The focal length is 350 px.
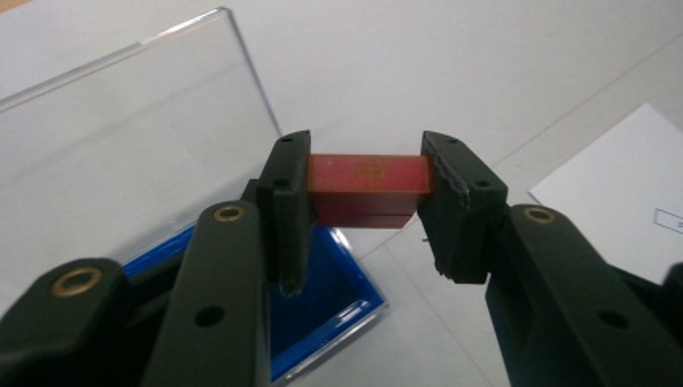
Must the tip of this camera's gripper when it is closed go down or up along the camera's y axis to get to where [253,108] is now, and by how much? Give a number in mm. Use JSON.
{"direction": "up", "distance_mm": 49}

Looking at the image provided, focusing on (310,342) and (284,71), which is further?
(284,71)

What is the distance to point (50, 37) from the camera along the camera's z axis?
246 millimetres

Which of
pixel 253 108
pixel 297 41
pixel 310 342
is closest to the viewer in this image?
pixel 310 342

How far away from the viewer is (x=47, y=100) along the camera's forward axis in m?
0.225

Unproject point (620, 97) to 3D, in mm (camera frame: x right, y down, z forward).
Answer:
(181, -62, 224)

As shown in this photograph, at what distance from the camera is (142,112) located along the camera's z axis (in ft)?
0.727

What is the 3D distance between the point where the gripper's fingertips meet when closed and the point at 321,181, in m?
0.022

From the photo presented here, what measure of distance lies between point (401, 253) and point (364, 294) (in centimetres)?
3.5

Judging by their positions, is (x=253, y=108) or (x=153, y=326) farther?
(x=253, y=108)

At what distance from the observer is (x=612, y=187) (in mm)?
198

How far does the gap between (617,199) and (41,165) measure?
0.335 m

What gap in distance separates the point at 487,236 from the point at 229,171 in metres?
0.160

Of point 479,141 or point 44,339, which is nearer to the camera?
point 44,339

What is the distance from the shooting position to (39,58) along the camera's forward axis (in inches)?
9.39

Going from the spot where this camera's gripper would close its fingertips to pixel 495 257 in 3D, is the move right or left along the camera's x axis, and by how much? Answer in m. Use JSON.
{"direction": "right", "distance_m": 0.031}

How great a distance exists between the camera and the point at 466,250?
84mm

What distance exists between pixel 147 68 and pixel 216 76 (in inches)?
1.92

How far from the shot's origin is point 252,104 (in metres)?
0.224

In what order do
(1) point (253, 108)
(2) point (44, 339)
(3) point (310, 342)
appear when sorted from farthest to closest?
(1) point (253, 108) → (3) point (310, 342) → (2) point (44, 339)

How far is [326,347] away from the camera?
0.503ft

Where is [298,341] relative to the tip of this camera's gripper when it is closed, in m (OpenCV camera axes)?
(-0.024, 0.069, 0.046)

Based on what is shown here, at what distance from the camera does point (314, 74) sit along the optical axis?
23.3 centimetres

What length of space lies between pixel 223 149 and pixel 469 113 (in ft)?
0.507

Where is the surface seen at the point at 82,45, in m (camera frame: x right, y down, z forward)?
(-0.182, -0.104, 0.244)

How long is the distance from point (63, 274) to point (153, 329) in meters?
0.018

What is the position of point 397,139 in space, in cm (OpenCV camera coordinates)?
(3.4, -3.3, 21.3)
